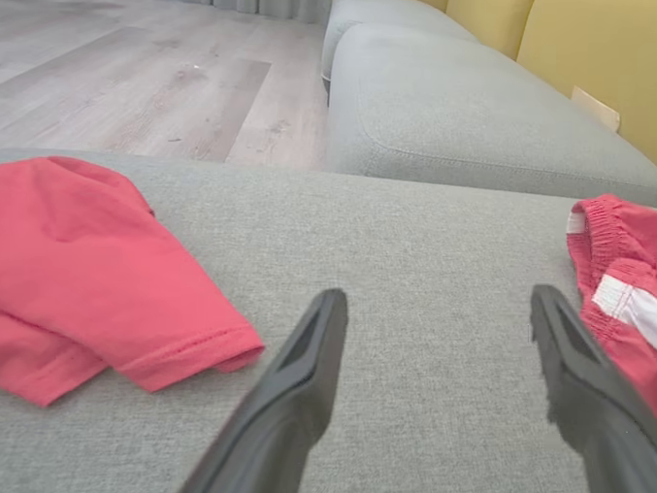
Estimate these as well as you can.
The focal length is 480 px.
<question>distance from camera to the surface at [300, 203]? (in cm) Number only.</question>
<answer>39.3</answer>
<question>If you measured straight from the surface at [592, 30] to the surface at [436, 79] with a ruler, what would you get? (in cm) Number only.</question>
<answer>53.5</answer>
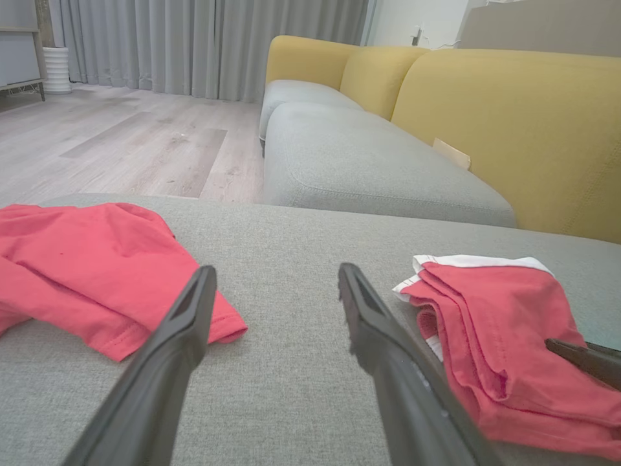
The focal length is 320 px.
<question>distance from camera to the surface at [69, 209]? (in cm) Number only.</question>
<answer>28.9</answer>
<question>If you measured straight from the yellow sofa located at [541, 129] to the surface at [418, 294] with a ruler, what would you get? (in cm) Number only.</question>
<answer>76.9</answer>
